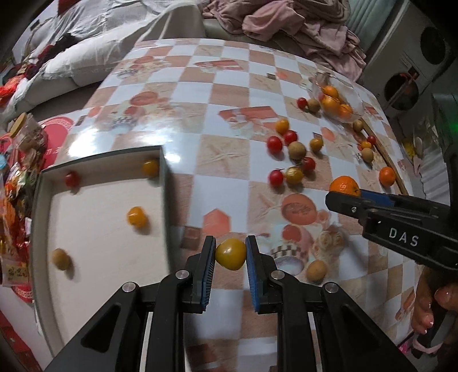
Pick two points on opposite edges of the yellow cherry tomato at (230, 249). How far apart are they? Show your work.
Real size: about 2.1 cm
Edges: (230, 237), (230, 270)
Apparent size = 270 - 237 = 33 px
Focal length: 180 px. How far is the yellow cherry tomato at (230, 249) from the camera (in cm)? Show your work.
Distance = focal length * real size / apparent size = 180 * 2.1 / 33 = 11.5 cm
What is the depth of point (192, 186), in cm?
20.1
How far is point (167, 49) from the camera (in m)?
0.31
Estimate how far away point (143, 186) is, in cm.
19.1
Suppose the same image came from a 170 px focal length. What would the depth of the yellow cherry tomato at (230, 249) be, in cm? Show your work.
Distance = focal length * real size / apparent size = 170 * 2.1 / 33 = 10.8 cm
